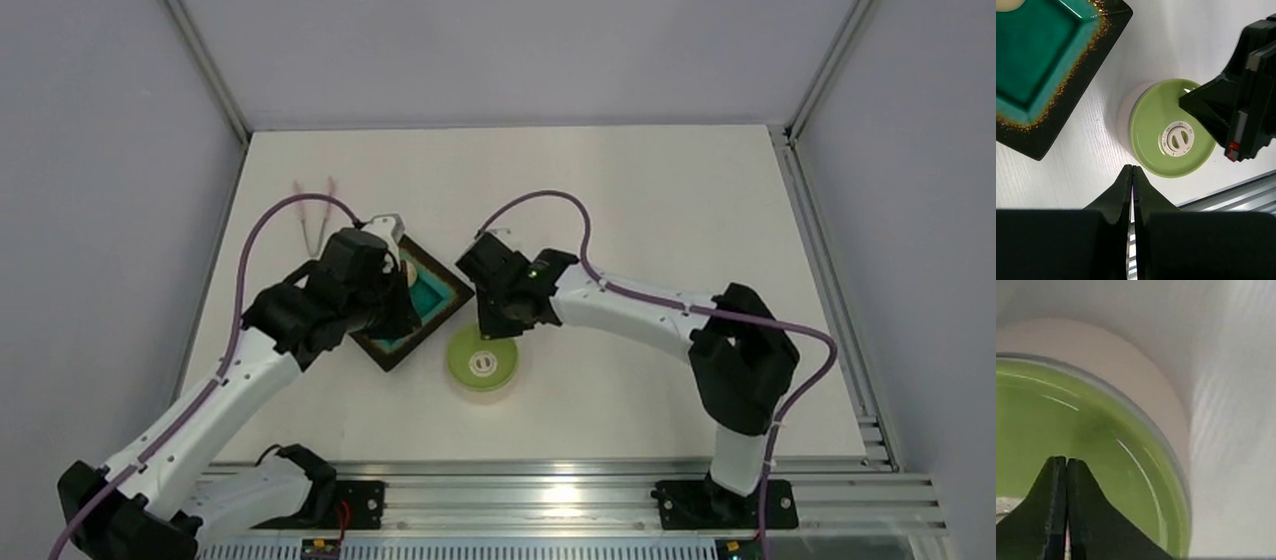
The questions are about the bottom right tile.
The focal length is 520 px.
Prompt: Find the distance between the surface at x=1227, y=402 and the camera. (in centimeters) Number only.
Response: 21.7

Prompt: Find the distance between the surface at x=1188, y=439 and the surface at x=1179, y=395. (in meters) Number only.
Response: 0.019

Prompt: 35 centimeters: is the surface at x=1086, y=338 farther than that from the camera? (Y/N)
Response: N

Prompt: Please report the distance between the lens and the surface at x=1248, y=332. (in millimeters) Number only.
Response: 204

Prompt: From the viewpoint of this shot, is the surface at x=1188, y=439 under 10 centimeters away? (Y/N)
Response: N

